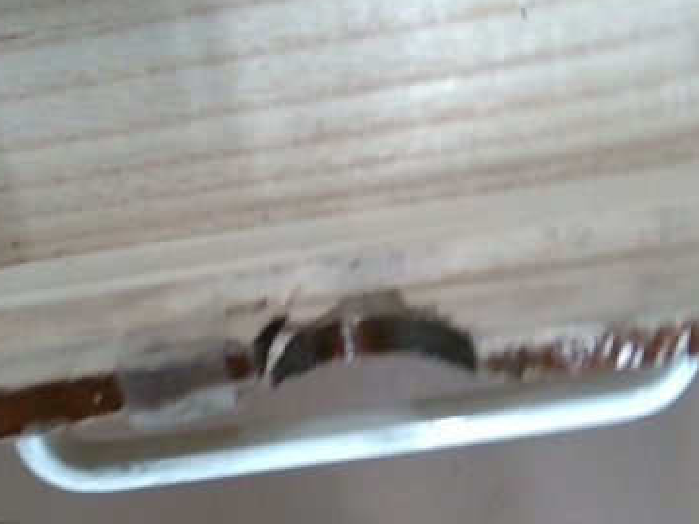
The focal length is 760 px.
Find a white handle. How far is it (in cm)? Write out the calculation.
Pixel: (65, 460)
Opposite edges: (30, 467), (682, 392)
Span in the image = sqrt((682 - 30)^2 + (467 - 392)^2) = 656 px
Actual span ≈ 16.0 cm
Distance = focal length * actual span / span in the image = 760 * 16.0 / 656 = 18.5 cm
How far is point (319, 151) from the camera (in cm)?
19.2
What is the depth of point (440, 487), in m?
0.346
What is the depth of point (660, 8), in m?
0.185
